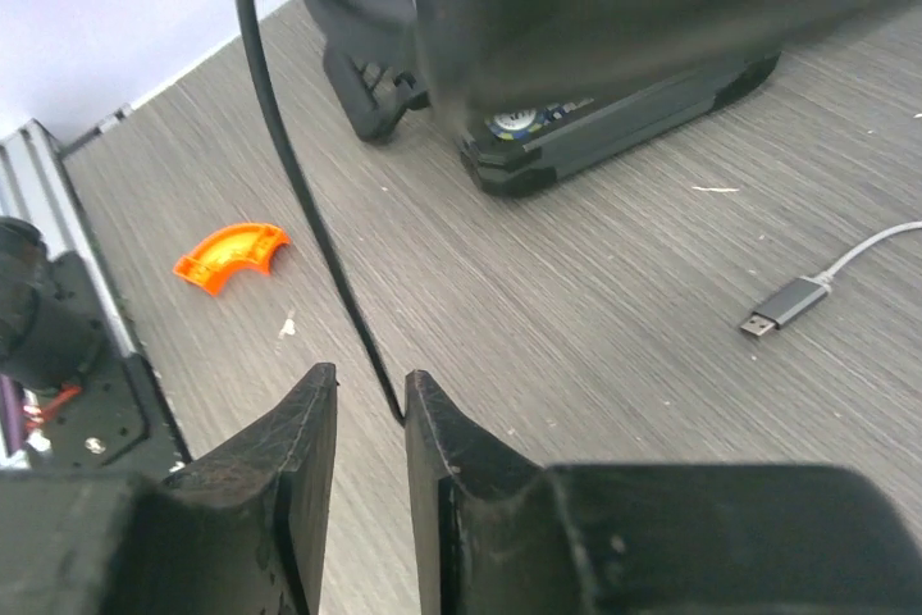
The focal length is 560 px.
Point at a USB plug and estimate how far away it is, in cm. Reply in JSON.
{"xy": [806, 291], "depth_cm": 29.7}
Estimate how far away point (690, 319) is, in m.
0.32
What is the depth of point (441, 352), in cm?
35.1
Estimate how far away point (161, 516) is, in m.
0.04
